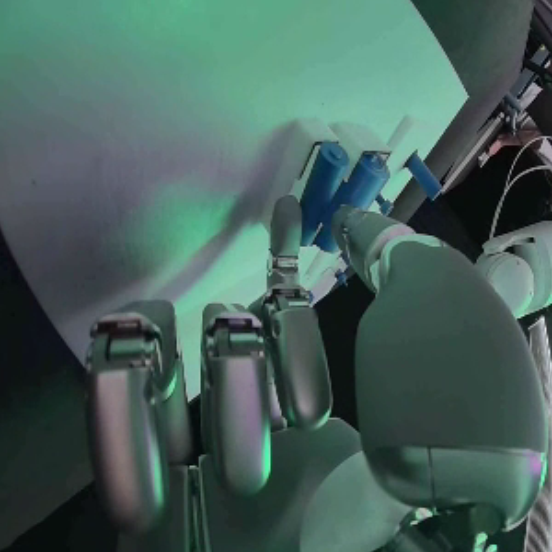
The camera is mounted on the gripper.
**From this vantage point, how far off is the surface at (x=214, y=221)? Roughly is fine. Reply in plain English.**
That's 0.12 m.

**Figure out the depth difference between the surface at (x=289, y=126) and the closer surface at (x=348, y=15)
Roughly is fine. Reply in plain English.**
Roughly 0.03 m farther from the camera.

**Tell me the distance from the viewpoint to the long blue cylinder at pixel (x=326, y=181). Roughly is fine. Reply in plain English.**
Approximately 0.11 m.

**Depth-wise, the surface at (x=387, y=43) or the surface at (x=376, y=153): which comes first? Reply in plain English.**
The surface at (x=387, y=43), I think.

